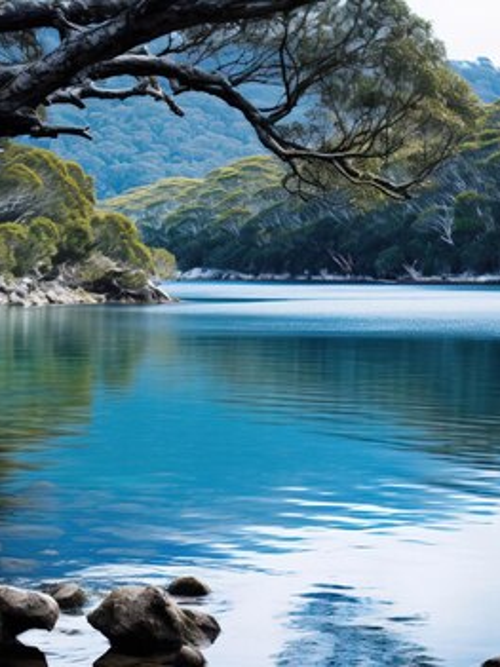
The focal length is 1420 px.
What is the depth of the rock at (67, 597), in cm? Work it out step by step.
Edge pixels: (43, 592), (87, 593)
Actual size ≈ 33.8 cm
Apparent size = √((87 − 43)² + (593 − 592)²) = 44 px
Distance = focal length × actual size / apparent size = 1420 × 33.8 / 44 = 1090.8 cm
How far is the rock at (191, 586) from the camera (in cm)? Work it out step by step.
Edge pixels: (166, 588), (210, 589)
Actual size ≈ 35.5 cm
Apparent size = √((210 − 166)² + (589 − 588)²) = 44 px
Distance = focal length × actual size / apparent size = 1420 × 35.5 / 44 = 1145.7 cm
